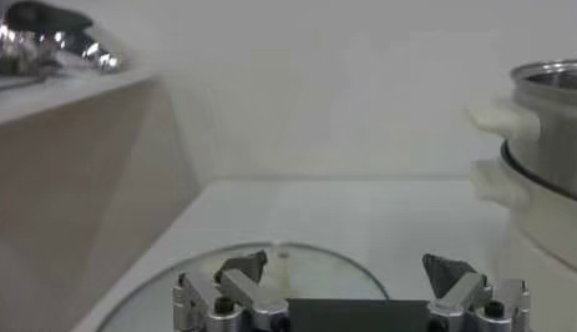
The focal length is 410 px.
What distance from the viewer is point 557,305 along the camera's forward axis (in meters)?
0.305

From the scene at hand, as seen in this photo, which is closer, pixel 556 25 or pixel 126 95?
pixel 556 25

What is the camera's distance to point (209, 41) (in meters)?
0.687

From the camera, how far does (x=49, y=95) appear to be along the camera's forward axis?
507mm

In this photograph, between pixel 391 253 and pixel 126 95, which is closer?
pixel 391 253

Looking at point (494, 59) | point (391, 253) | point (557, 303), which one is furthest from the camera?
point (494, 59)

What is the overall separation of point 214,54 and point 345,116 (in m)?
0.240

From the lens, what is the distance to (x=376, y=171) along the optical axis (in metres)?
0.700

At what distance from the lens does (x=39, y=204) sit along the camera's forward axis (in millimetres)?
874

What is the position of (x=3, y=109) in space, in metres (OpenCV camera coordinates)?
(-0.287, -0.058, 0.444)

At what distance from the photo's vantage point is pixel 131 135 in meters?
0.777

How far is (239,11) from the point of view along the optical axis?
2.170 ft

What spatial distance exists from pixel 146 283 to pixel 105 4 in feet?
1.535

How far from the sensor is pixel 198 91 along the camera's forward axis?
0.722 m

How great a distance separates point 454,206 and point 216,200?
38.1 centimetres

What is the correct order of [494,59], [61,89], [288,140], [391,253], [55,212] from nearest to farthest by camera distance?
[391,253]
[61,89]
[494,59]
[288,140]
[55,212]

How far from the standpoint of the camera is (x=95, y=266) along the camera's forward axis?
90.7cm

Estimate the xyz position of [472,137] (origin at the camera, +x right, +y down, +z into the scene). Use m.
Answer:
(0.307, -0.047, 0.652)

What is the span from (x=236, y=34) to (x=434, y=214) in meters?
0.420

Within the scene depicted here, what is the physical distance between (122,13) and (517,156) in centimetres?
64.4

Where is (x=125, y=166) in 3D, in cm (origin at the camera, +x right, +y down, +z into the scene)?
(-30.3, 0.1, 80.4)

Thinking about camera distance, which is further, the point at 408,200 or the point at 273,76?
the point at 273,76

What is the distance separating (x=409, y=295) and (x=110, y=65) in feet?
1.810
